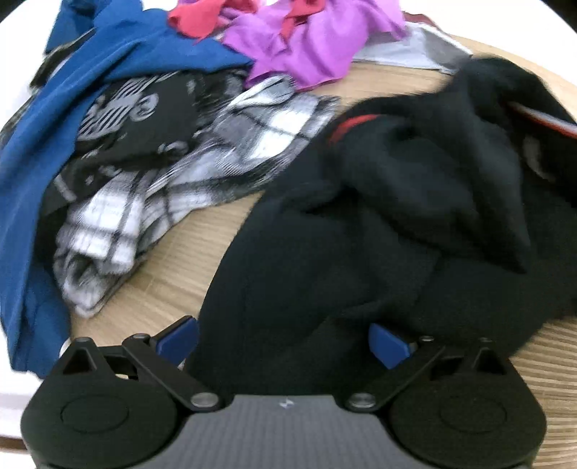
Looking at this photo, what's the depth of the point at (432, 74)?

Approximately 12.9 inches

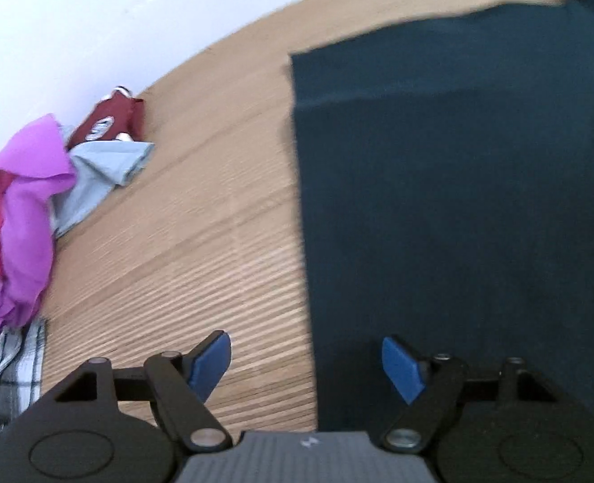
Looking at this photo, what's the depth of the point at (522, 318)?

Approximately 5.8 inches

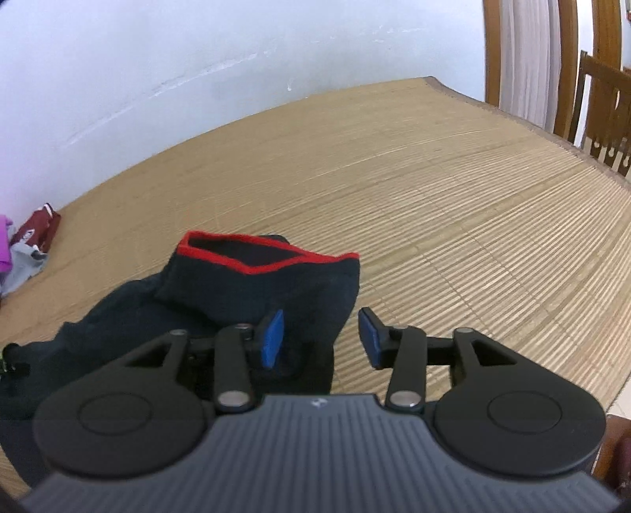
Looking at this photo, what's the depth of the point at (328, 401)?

Approximately 2.5 inches

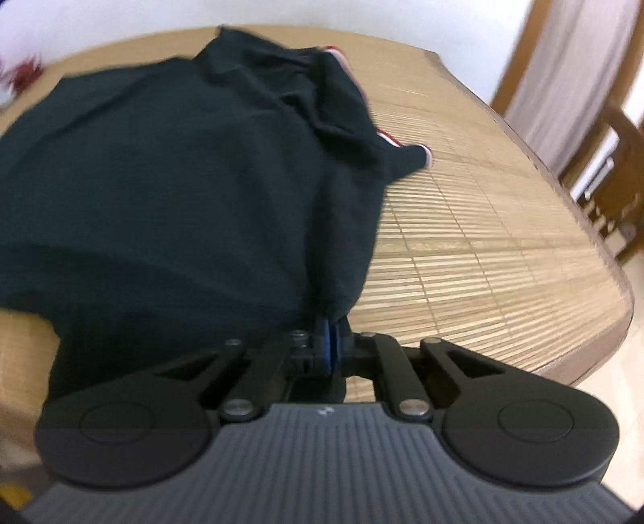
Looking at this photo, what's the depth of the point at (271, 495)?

Approximately 1.5 inches

